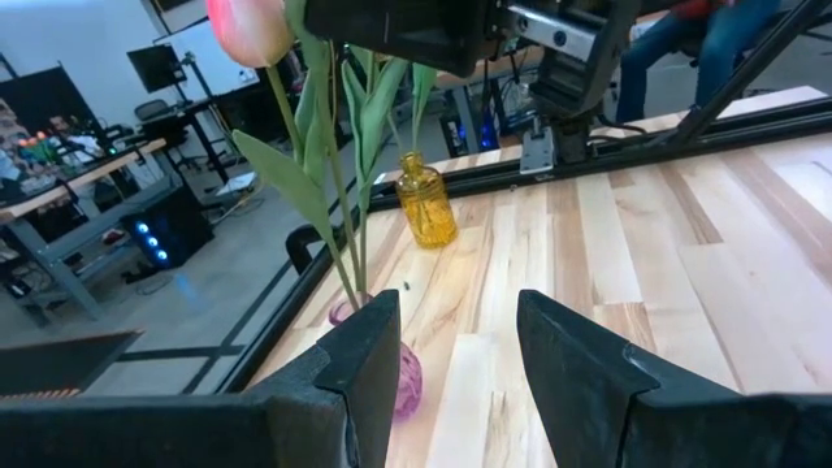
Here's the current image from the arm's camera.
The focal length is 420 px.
Operator: Judging by the image, how wide do you think the yellow vase at pixel (420, 186) is? Answer in cm.
Robot: It measures about 6.0 centimetres.
Operator: Tell me the distance between the camera and the pink tulip at pixel (252, 31). Answer in cm.
Robot: About 17.7 centimetres.
Operator: nearer the camera? the yellow vase at pixel (420, 186) or the pink vase at pixel (408, 394)
Robot: The pink vase is the nearer one.
Operator: Please, the length of the yellow vase at pixel (420, 186)? Answer in cm.
Robot: It measures roughly 13.4 centimetres.
